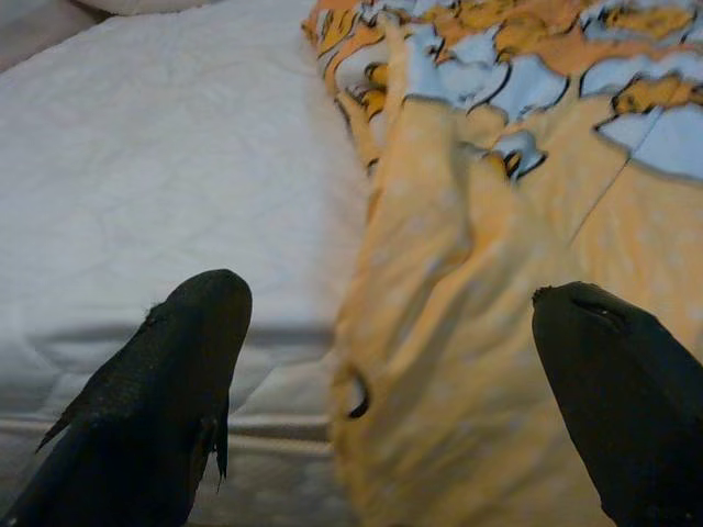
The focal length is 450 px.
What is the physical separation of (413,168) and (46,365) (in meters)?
0.351

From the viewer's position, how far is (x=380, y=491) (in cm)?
29.8

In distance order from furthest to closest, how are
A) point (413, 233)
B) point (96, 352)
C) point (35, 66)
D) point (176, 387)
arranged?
point (35, 66), point (96, 352), point (413, 233), point (176, 387)

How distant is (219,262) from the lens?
396 millimetres

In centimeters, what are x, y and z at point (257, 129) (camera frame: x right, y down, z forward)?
(-12.6, -17.2, 57.4)

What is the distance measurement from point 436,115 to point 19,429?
0.447 metres

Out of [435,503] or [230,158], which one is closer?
[435,503]

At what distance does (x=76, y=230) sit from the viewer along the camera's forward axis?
1.566 ft

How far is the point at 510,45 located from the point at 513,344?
1.604 feet

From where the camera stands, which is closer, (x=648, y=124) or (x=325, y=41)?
(x=648, y=124)

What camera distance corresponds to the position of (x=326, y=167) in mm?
474

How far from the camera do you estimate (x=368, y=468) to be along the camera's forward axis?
0.286 metres

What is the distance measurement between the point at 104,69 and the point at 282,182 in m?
0.662

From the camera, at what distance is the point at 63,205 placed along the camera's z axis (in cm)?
51.8

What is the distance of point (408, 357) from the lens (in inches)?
10.11

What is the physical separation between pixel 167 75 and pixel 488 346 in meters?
0.782

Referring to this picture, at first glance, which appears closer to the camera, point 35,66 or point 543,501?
point 543,501

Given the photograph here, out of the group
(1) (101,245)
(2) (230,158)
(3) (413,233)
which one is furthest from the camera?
(2) (230,158)

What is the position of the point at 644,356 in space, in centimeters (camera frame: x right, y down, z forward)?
(4.4, 1.4, 6.8)

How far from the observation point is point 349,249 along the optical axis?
14.76 inches

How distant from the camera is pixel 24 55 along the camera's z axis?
3.506ft

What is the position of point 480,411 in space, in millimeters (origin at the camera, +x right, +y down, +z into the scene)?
(74, 88, 267)

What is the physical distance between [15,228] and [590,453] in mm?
600
